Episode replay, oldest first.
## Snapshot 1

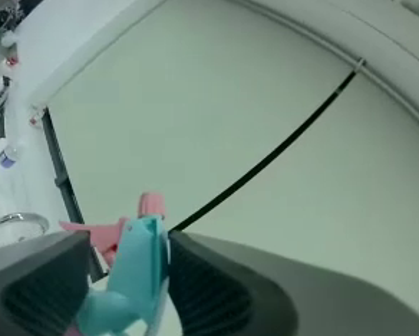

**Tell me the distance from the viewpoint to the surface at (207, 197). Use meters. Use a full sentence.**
Looking through the camera, the surface at (207, 197) is about 1.28 m away.

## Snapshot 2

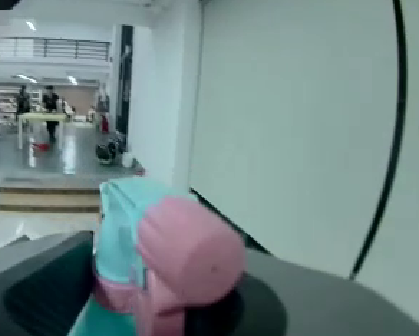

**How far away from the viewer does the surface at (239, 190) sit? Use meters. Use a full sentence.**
From the viewpoint of this photo, the surface at (239, 190) is 1.89 m away.

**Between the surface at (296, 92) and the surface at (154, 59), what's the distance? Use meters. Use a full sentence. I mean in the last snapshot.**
Measured in 3D, the distance from the surface at (296, 92) to the surface at (154, 59) is 2.41 m.

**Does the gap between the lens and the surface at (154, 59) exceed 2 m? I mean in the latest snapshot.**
Yep.

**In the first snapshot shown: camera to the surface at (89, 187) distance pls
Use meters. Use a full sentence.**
Along the camera's viewing axis, the surface at (89, 187) is 1.44 m out.

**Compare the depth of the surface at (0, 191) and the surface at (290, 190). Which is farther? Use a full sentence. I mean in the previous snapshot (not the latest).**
Depth comparison of the surface at (0, 191) and the surface at (290, 190): the farther is the surface at (290, 190).

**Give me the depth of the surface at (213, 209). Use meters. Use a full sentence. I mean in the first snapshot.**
The range from the camera to the surface at (213, 209) is 1.26 m.

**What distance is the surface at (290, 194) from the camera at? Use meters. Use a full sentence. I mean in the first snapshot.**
Looking through the camera, the surface at (290, 194) is about 1.21 m away.

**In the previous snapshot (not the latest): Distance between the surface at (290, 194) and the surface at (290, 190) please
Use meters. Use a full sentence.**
The estimated distance from the surface at (290, 190) to the surface at (290, 194) is 0.02 m.

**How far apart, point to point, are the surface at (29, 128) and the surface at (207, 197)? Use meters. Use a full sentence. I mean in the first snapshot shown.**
The distance of the surface at (29, 128) from the surface at (207, 197) is about 1.81 m.

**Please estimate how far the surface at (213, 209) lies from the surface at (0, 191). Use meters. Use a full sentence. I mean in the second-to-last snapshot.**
The distance separating the surface at (213, 209) and the surface at (0, 191) is roughly 1.05 m.

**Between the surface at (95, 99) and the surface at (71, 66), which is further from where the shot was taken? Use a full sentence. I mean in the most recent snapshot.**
Of the surface at (71, 66) and the surface at (95, 99), the camera is farther from the surface at (95, 99).

